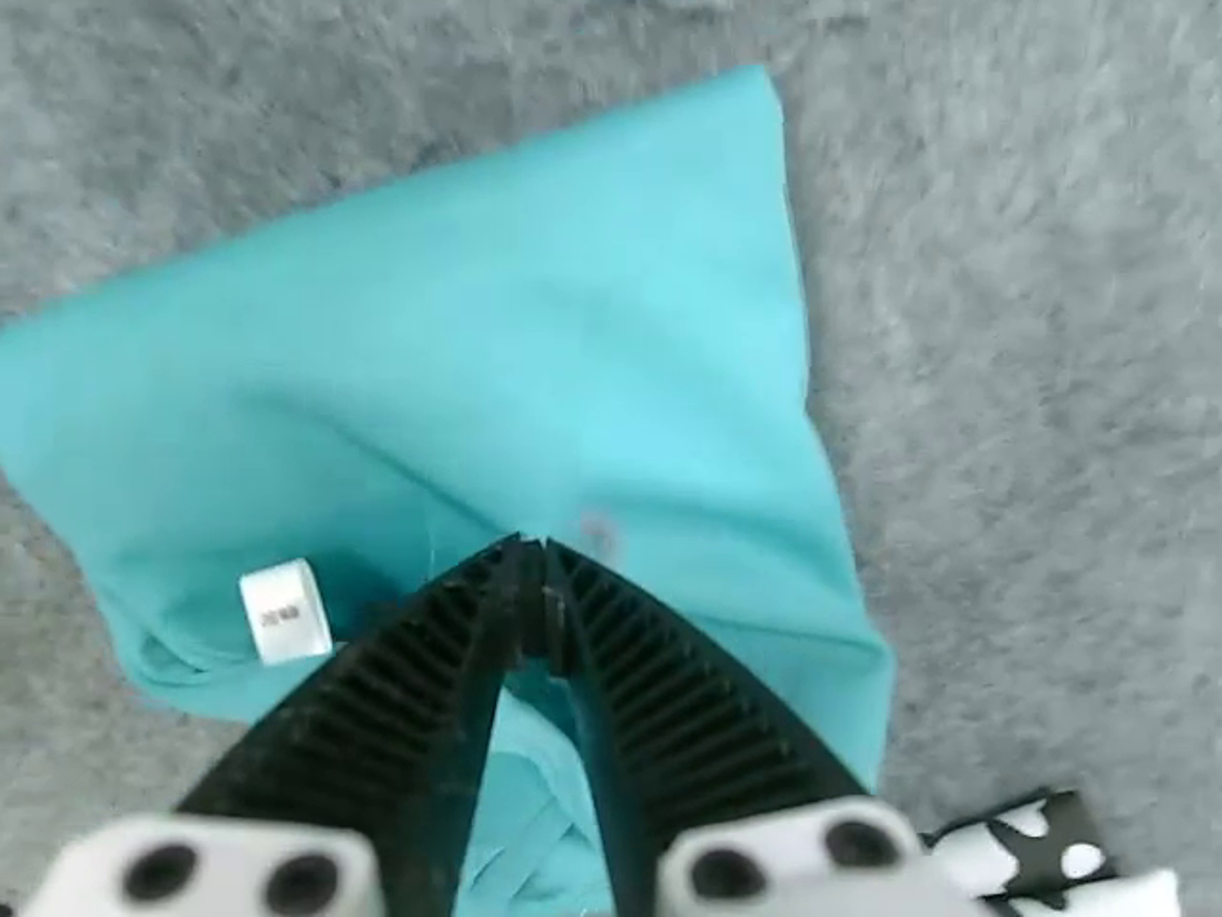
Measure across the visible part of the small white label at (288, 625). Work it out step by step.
Actual size ≈ 1.7 cm
Endpoints: (272, 568), (298, 658)
Size in pixels = sqrt((298 - 272)^2 + (658 - 568)^2) = 94 px
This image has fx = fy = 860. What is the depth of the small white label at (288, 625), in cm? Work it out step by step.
Distance from the camera = focal length * actual size / size in pixels = 860 * 1.7 / 94 = 15.6 cm
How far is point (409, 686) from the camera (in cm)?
10.0
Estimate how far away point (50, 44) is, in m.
0.148
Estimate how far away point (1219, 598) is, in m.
0.194
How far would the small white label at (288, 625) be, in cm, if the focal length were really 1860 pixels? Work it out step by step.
Distance from the camera = focal length * actual size / size in pixels = 1860 * 1.7 / 94 = 33.6 cm
